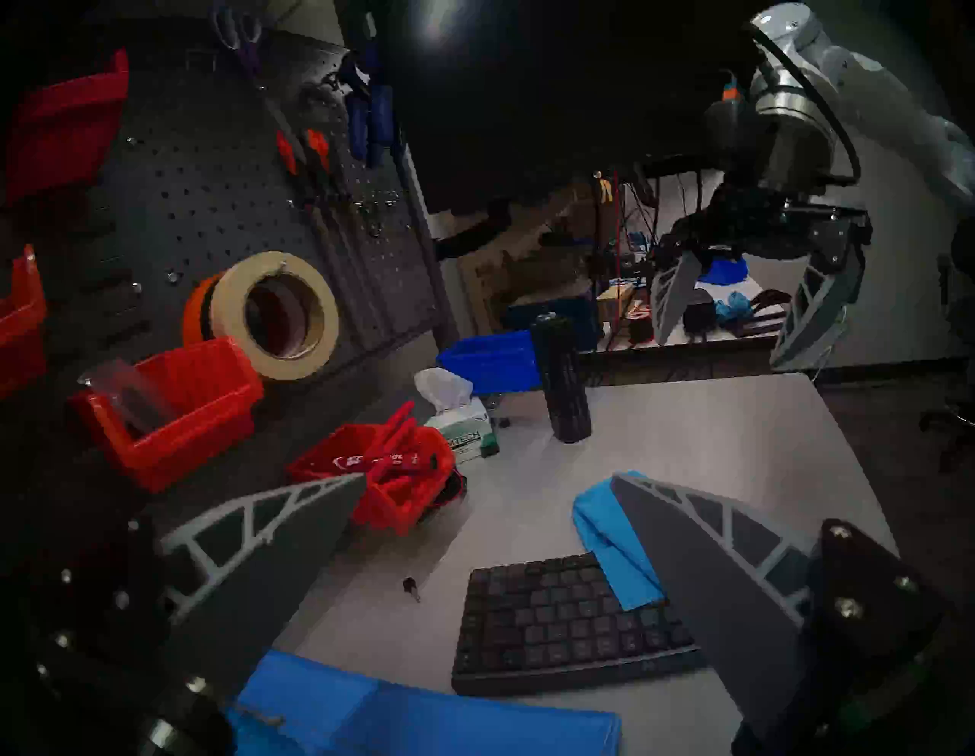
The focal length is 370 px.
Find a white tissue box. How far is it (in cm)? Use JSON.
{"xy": [465, 426], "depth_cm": 60.6}
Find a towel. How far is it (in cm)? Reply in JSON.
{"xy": [604, 529], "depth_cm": 38.0}
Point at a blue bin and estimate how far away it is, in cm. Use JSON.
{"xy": [496, 363], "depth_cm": 62.2}
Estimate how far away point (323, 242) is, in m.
0.48
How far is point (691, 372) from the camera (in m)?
0.81
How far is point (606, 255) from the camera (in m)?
1.24
